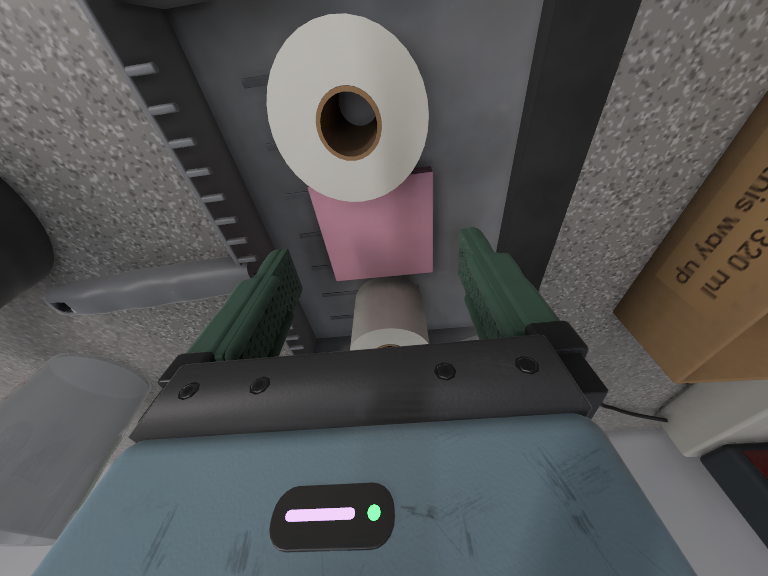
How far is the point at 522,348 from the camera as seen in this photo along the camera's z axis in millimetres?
63

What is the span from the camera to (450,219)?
0.622 feet

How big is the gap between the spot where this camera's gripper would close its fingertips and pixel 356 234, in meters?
0.04

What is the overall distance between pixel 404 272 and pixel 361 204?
0.06 metres

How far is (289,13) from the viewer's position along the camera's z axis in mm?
122

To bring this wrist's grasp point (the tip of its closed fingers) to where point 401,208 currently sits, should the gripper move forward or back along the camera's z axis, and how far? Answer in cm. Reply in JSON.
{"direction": "forward", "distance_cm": 2.1}

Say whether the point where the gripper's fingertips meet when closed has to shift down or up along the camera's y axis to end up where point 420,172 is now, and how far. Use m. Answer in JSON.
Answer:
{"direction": "up", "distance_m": 0.053}

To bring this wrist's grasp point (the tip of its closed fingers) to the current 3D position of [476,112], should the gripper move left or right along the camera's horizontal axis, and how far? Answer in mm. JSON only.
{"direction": "right", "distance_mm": 55}

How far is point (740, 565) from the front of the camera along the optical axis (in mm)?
340

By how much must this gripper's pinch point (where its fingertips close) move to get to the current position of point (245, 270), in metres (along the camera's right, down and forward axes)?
(-0.077, 0.005, 0.007)

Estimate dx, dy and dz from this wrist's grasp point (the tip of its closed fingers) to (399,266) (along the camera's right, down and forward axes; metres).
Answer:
(0.016, -0.001, 0.052)

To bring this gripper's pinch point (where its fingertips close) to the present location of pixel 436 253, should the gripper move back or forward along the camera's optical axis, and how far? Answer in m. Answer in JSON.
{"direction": "forward", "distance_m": 0.056}

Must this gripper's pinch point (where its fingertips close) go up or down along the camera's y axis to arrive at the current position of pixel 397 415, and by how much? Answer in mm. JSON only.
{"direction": "down", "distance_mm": 41}

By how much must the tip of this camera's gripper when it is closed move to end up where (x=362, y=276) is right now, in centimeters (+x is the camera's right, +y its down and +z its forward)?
(-1.2, 0.6, 5.8)

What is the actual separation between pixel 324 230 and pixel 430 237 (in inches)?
2.87

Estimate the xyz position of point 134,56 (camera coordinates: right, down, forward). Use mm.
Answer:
(-96, -89, 104)

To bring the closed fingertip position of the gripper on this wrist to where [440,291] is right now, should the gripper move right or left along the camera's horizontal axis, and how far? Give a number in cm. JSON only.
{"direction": "right", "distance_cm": 5.4}

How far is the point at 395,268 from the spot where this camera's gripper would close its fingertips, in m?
0.06

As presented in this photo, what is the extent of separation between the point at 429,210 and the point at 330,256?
0.08m

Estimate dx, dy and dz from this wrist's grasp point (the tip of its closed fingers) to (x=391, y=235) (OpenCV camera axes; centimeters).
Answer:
(1.0, -2.1, 3.4)
